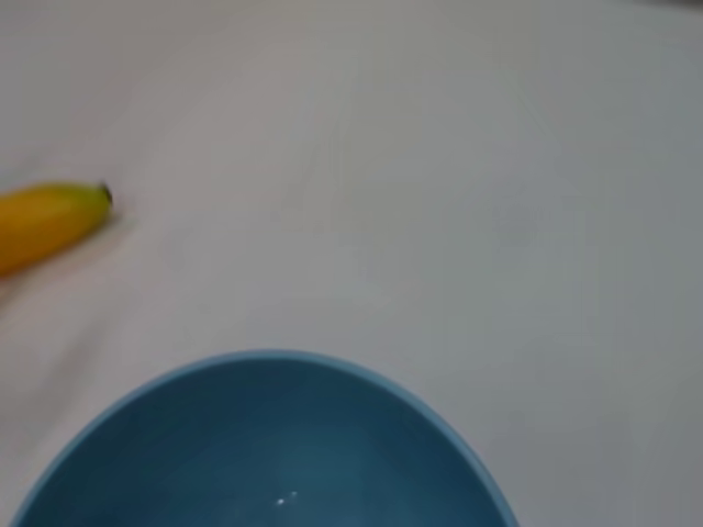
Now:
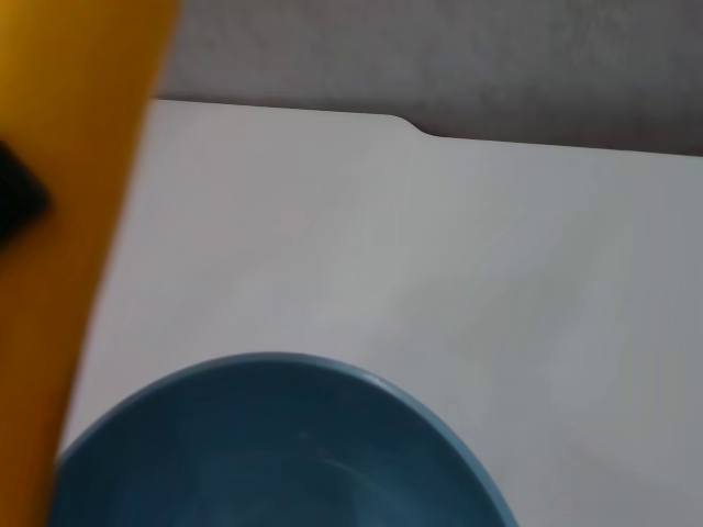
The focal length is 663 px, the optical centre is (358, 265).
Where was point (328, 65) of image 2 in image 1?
out of view
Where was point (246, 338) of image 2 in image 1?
[159, 155]
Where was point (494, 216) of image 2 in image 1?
[425, 60]
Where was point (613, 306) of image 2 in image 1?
[524, 150]
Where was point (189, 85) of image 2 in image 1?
out of view
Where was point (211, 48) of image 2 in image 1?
out of view
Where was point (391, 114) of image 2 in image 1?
out of view
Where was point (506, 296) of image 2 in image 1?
[425, 135]
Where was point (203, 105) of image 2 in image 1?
out of view
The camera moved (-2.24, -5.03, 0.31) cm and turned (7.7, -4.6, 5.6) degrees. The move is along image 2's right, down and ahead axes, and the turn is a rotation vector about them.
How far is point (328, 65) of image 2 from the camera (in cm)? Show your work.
Match in image 1: out of view, so can't triangulate
Estimated depth ≈ 58.9 cm
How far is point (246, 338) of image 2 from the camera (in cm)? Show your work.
Match in image 1: (159, 155)
Lens distortion: small
Corrected for the turn = (159, 155) rotated by (-7.7, 4.6, -5.6) degrees = (213, 263)
Shift in y = 263 - 338 = -75 px
Pixels from centre = 263 - 265 = -2 px
Depth = (focal length · move down - pixels from centre · move ahead) / shift = (663 · (-5.03) - (-2) · 0.31) / (-75) = (-3334.89 - (-0.62)) / (-75) = -3334.27 / (-75) = 44.5 cm
